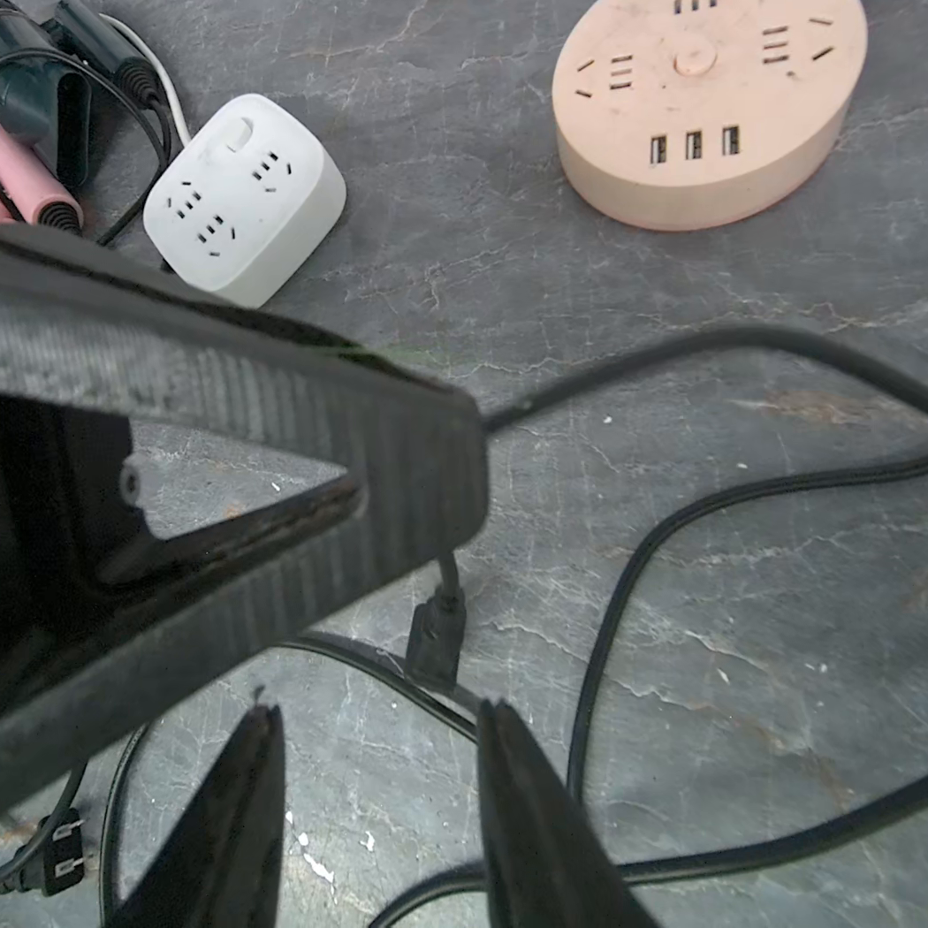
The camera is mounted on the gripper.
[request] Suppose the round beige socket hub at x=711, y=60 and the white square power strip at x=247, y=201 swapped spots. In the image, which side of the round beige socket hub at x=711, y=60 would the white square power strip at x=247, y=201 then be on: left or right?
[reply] Right.
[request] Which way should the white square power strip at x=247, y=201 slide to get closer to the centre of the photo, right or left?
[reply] Right.
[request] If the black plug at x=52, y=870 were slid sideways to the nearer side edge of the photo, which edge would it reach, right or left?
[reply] Left.
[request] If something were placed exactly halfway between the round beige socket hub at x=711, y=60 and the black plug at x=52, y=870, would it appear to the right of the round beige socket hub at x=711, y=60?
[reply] No.
